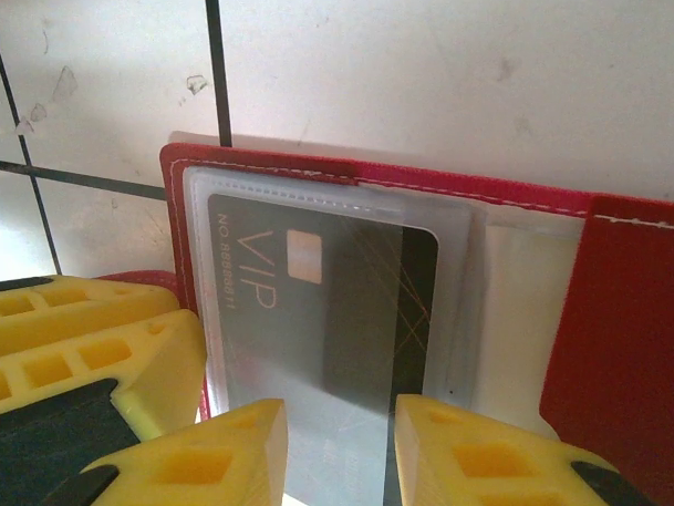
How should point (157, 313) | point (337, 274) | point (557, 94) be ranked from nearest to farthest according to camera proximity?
point (557, 94)
point (337, 274)
point (157, 313)

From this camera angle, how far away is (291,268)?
98mm

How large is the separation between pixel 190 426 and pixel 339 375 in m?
0.036

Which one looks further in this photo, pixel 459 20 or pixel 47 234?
pixel 47 234

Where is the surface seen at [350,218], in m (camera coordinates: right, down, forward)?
(0.003, -0.007, 0.086)

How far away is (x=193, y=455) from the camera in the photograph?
7.0 centimetres

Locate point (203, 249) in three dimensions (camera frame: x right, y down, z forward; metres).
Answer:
(-0.035, -0.001, 0.113)

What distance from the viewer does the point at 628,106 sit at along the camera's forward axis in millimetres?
66

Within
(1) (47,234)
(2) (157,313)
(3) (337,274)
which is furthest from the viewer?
(1) (47,234)

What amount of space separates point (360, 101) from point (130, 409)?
0.078 m

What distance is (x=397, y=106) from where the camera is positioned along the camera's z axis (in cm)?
8.4

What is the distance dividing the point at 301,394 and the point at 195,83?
0.267 ft

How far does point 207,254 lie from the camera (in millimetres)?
112

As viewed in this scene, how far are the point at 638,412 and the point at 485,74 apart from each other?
0.207 feet

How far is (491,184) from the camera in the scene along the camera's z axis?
3.09 inches

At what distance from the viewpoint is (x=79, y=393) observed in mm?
85

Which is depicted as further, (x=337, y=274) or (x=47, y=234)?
(x=47, y=234)

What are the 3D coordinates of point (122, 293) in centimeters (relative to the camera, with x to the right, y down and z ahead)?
(-6.2, 1.2, 12.5)

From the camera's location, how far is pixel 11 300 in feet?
0.375

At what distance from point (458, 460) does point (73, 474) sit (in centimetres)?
7.3

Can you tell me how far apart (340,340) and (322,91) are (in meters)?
0.053

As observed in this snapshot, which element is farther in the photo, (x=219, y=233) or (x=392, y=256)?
(x=219, y=233)

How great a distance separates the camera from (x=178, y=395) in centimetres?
10.7
